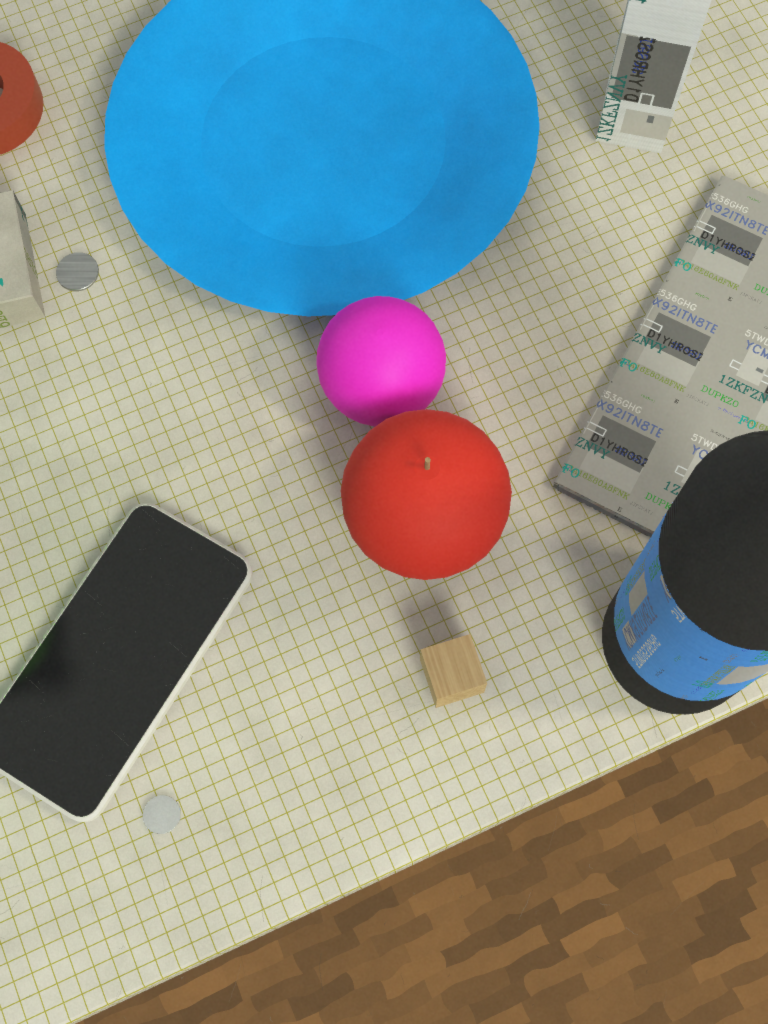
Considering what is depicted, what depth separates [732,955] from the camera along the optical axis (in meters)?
1.380

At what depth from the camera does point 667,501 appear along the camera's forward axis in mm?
644

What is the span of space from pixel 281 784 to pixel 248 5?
0.453m

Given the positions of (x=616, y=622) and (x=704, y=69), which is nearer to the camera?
(x=616, y=622)

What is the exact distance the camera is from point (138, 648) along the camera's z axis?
627 mm

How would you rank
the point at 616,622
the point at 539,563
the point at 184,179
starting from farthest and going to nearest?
the point at 184,179, the point at 539,563, the point at 616,622

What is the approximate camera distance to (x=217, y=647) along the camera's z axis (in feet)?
2.082

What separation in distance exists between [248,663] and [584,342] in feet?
0.822

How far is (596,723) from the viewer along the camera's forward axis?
62.0 centimetres

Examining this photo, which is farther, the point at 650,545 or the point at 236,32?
the point at 236,32

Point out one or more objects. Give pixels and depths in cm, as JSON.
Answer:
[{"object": "ball", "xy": [380, 359], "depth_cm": 61.3}, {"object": "plate", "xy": [321, 145], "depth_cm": 72.2}]

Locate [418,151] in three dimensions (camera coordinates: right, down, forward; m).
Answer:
(0.020, -0.207, 0.720)

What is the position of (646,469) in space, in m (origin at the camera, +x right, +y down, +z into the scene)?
(0.136, -0.022, 0.650)

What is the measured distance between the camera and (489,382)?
678mm

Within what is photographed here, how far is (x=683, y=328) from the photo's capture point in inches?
26.57

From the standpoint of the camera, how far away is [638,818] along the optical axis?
142.8 centimetres

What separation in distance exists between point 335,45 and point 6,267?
0.237 m

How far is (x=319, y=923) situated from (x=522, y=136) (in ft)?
3.197
